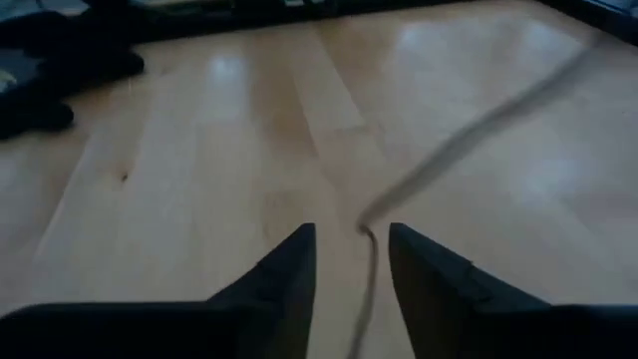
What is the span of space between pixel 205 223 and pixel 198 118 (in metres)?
0.114

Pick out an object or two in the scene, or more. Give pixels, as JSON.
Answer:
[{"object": "cord", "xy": [374, 267]}]

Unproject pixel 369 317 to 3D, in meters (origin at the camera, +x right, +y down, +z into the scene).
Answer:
(0.022, 0.062, 0.148)

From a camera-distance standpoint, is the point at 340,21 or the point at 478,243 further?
the point at 340,21

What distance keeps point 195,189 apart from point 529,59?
32.2cm

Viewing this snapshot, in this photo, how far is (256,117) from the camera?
0.264 metres

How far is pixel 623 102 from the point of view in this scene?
254 millimetres

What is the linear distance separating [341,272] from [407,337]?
4.2 centimetres

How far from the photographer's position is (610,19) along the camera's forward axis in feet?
1.117

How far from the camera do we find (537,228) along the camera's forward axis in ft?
0.579

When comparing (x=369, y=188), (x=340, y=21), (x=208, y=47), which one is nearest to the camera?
(x=369, y=188)

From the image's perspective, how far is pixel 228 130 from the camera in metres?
0.254

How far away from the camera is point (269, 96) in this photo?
0.286 meters

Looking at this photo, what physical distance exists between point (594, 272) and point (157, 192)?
24.9 centimetres

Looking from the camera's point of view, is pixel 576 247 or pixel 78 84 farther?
pixel 78 84

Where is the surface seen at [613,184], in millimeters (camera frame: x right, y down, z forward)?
(178, 3, 196)

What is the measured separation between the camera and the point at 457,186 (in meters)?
0.201

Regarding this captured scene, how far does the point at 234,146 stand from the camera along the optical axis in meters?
0.239
